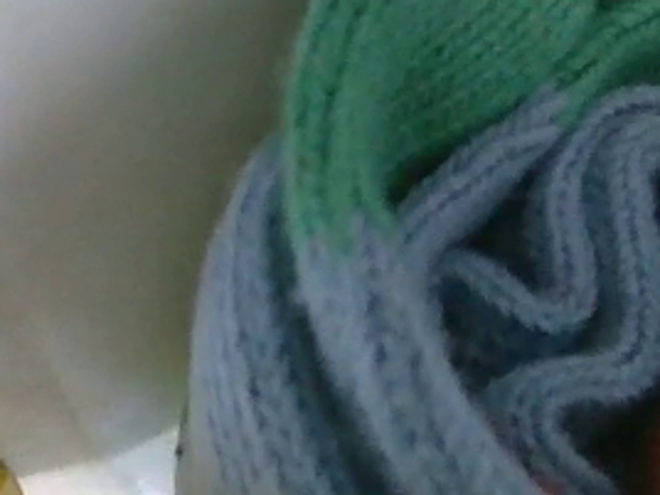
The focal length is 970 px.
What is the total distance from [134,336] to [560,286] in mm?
38

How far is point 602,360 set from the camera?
0.218 feet

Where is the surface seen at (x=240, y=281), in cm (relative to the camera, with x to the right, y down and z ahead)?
(-0.6, 0.2, 6.1)

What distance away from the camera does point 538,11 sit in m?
0.066

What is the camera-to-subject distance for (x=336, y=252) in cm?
5.8

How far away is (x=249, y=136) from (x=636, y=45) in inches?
1.18

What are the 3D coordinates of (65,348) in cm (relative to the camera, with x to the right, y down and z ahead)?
(-2.2, 0.8, 8.3)

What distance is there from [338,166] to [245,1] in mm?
13

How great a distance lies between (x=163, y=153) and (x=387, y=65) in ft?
0.060

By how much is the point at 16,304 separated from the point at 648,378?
47 millimetres

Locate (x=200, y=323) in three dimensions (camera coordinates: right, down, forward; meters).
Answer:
(-0.008, 0.005, 0.065)

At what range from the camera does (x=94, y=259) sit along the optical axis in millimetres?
76

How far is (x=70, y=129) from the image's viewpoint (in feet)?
0.209

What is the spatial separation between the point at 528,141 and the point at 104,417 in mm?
50

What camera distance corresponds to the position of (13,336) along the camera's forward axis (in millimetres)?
78

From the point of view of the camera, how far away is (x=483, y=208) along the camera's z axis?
6.9cm

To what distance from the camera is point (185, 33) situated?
62mm

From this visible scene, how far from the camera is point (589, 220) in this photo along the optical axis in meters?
0.071
